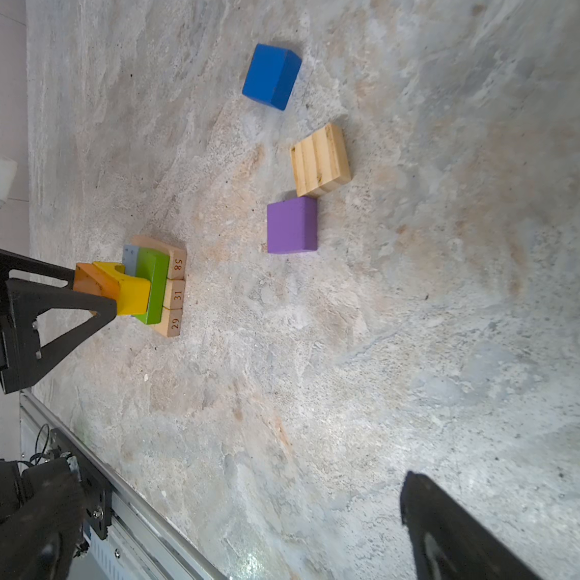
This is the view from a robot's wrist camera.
Scanning the picture left to right like English text, which would you reach first, the yellow notched block at 132,294 or the dark-blue cube at 270,77?
A. the dark-blue cube B. the yellow notched block
Answer: B.
Going to the yellow notched block at 132,294 and then back again, does the gripper move rightward first, in the camera's view?
A. yes B. no
Answer: B.
Lowering the maximum range of a depth filter until one of the ridged tan block at 321,159 or the yellow notched block at 132,294 is dropped, which goes first?
A. the yellow notched block B. the ridged tan block
Answer: A.
